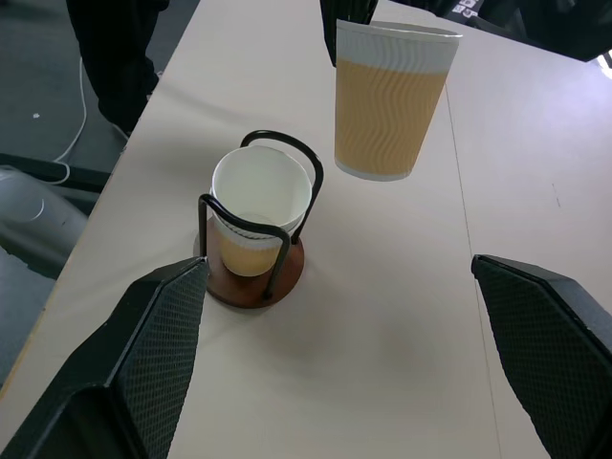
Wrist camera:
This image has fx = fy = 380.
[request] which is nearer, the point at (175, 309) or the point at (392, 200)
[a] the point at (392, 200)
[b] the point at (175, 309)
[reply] b
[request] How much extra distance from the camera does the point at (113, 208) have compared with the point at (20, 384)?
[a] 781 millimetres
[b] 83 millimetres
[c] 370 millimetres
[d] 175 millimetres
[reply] b
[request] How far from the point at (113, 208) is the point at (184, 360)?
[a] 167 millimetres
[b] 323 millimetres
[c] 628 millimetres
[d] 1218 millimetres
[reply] b
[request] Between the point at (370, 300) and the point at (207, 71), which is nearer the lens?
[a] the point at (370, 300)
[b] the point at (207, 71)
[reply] a
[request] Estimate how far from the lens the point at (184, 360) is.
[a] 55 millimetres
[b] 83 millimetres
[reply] b
